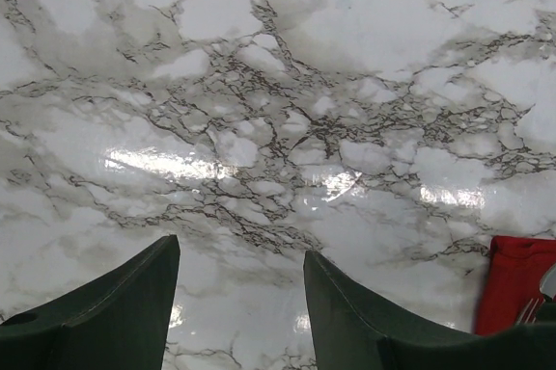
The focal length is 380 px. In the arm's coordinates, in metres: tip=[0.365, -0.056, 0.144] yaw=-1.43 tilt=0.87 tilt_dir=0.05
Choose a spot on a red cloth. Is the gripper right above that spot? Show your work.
Red cloth: pixel (521, 261)
Where the gripper would land: (226, 237)
Error right in the image ≈ 0.214 m
Error up in the image ≈ -0.017 m
Image right, in the arm's axes = (cos(yaw), sin(yaw)) = (cos(-1.43), sin(-1.43)) = (0.140, -0.990)
Image up, in the arm's axes = (-sin(yaw), cos(yaw)) = (0.990, 0.140)
Move = error right · image right + error up · image up = 0.214 · (0.140, -0.990) + (-0.017) · (0.990, 0.140) = (0.013, -0.214) m
Target = tip + move = (0.365, -0.056) + (0.013, -0.214) = (0.378, -0.270) m
Distance to move = √(0.013² + (-0.214)²) = 0.214 m
Lined up (within 0.02 m)? 0.214 ≥ 0.02, so no
